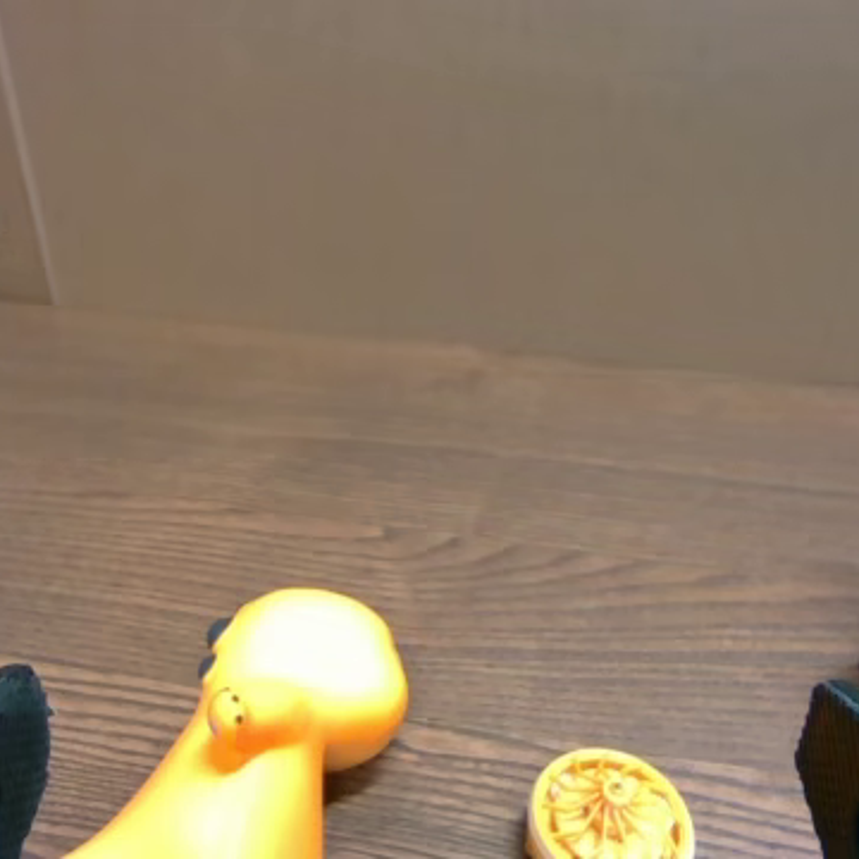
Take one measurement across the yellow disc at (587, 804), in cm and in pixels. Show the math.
True span ≈ 5.0 cm
Endpoints: (530, 804), (683, 804)
Span in the image = 683 - 530 = 153 px
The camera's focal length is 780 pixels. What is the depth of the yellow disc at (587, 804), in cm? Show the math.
Distance from the camera = focal length × true span / span in the image = 780 × 5.0 / 153 = 25.5 cm
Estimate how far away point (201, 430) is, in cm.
49.3
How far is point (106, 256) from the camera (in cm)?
63.4
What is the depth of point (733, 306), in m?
0.57
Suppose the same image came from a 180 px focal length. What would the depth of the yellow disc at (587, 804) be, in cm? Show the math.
Distance from the camera = focal length × true span / span in the image = 180 × 5.0 / 153 = 5.9 cm
